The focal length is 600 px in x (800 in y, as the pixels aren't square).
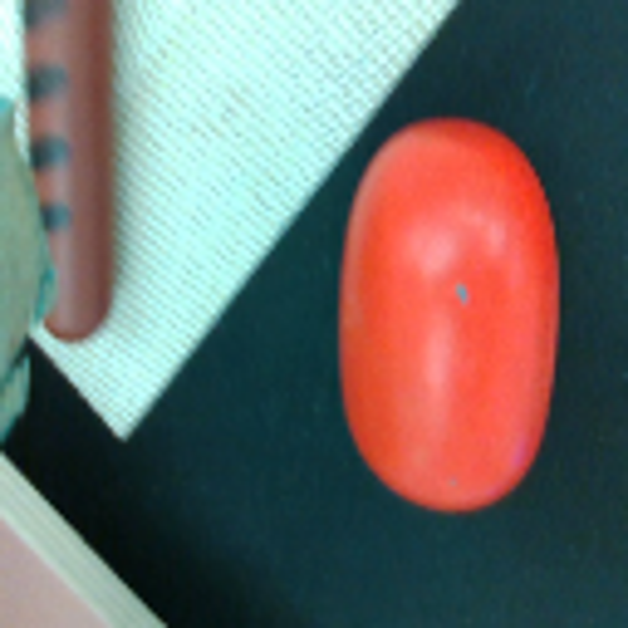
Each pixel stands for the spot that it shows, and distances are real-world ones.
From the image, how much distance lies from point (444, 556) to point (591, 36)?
0.110 metres

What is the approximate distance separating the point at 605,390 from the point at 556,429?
0.047 feet

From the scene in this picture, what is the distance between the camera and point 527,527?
17.1cm

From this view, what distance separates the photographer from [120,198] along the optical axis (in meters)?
0.147

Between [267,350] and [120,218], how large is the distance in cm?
4.4

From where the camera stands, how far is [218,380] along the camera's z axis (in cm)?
16.1

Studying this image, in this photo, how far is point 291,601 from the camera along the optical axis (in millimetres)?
182

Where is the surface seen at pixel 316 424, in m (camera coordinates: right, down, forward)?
(0.001, 0.022, 0.165)

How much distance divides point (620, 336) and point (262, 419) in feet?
0.310

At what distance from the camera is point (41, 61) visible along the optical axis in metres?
0.125

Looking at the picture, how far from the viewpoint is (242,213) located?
0.145 metres

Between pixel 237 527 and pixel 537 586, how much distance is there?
0.088 meters

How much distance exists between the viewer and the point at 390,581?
178 mm

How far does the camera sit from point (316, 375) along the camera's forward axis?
0.160m

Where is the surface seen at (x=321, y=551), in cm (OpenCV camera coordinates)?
(0.2, 5.1, 17.7)

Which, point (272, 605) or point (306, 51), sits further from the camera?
point (272, 605)

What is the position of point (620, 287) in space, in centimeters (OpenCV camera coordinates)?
(7.6, -0.6, 15.0)

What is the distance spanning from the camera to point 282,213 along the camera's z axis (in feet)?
0.476

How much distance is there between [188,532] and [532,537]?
0.099 m

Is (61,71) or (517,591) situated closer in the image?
(61,71)

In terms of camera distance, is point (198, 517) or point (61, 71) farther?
point (198, 517)
